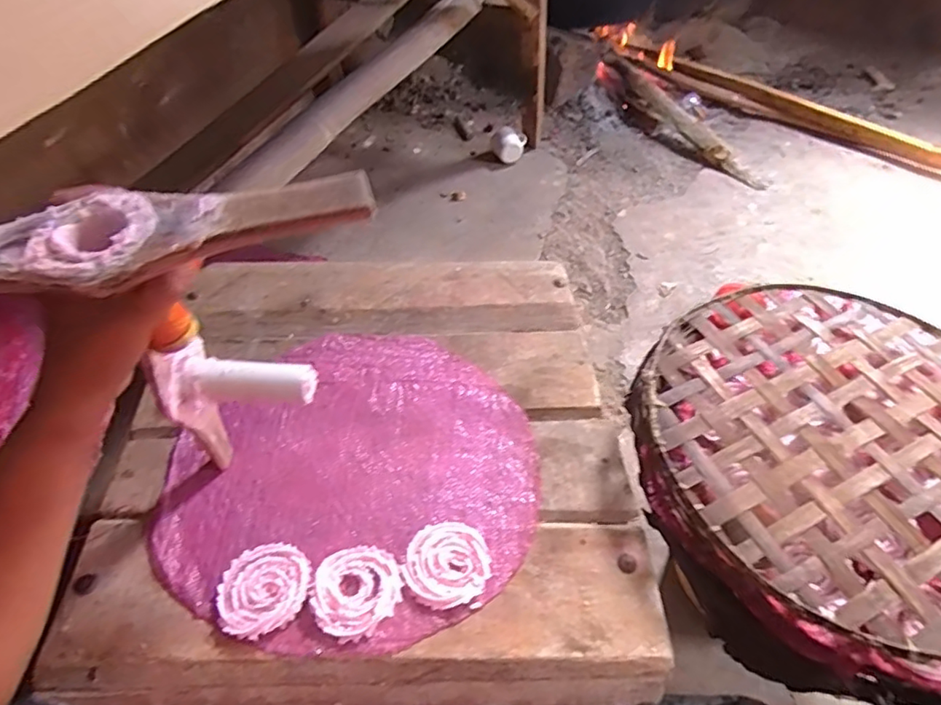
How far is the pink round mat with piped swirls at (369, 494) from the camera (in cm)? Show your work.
Endpoints: (156, 506), (539, 506)
True size ≈ 38.4 cm
Apparent size = 539 - 156 = 383 px
Focal length ≈ 560 px
Distance from the camera = focal length · true size / apparent size = 560 · 38.4 / 383 = 56.1 cm
